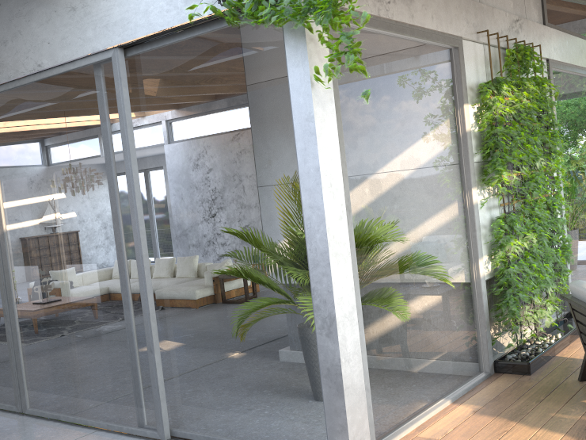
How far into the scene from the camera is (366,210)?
4285mm

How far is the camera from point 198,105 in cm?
453

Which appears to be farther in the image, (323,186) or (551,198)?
(551,198)

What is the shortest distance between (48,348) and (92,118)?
76.7 inches

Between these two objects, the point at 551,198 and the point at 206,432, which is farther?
the point at 551,198

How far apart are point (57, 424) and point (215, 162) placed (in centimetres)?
270

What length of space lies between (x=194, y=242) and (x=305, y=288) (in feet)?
3.10

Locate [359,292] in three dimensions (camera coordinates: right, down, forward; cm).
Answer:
(39, 42, 411)

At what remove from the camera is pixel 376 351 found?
14.1 feet

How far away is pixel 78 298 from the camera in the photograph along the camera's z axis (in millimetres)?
5432

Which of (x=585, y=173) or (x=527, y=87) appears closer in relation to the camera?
(x=527, y=87)

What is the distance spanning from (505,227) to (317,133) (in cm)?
226

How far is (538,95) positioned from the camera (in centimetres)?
625

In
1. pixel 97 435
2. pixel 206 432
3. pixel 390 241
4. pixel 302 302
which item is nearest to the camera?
pixel 302 302

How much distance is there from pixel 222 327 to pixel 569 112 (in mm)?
4872

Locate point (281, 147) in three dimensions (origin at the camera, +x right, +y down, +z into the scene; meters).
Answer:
(-0.07, -0.43, 4.13)

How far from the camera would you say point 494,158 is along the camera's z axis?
540cm

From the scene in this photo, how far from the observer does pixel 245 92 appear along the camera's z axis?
427cm

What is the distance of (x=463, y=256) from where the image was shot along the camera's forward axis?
17.3 feet

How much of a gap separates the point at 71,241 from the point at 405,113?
2.67 meters

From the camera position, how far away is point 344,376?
3.92m

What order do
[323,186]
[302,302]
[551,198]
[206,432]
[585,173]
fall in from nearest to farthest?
[323,186] → [302,302] → [206,432] → [551,198] → [585,173]

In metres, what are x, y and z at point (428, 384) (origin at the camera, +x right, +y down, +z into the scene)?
(0.93, 1.13, 4.76)
